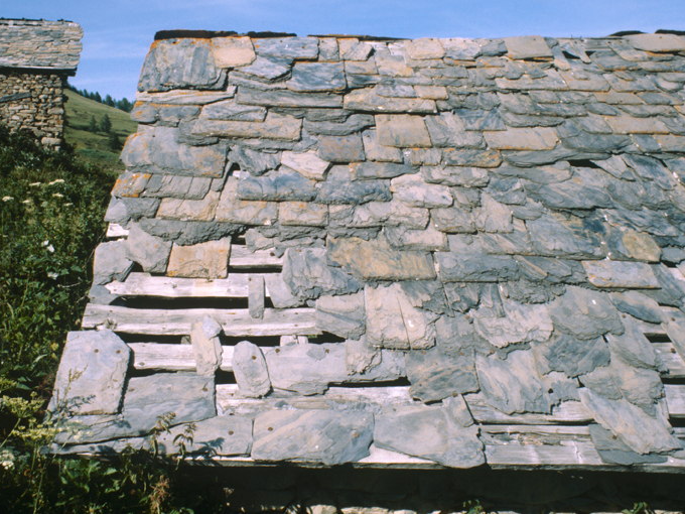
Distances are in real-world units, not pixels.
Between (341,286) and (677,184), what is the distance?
2794 millimetres

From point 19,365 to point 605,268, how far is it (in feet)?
15.5

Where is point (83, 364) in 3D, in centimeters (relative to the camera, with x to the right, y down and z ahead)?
(-145, 60, 211)

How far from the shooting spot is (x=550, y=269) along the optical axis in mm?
2587

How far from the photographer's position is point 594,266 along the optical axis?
8.68ft

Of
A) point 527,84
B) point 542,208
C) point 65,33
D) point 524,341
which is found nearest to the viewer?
point 524,341

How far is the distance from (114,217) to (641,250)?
3.60 metres

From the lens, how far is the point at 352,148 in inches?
116

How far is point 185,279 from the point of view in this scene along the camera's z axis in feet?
7.94

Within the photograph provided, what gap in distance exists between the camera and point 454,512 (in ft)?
8.59

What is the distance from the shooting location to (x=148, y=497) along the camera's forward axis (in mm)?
1998

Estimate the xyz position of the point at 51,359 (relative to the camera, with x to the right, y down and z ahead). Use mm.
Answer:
(-2697, 948, 3502)

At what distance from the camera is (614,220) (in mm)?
2871

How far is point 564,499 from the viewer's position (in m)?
2.74

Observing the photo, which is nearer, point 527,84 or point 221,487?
point 221,487

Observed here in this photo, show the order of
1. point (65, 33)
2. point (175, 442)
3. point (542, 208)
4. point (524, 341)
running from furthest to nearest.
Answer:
point (65, 33) > point (542, 208) > point (524, 341) > point (175, 442)

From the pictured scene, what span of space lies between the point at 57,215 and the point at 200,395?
5198mm

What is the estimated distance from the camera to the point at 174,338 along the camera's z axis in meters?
2.98

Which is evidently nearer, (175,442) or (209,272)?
(175,442)

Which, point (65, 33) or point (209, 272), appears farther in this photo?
point (65, 33)

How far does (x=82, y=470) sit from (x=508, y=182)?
325cm

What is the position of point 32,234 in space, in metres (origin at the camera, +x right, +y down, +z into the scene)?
(-3.86, -0.28, 4.70)

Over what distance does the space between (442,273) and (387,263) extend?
36cm
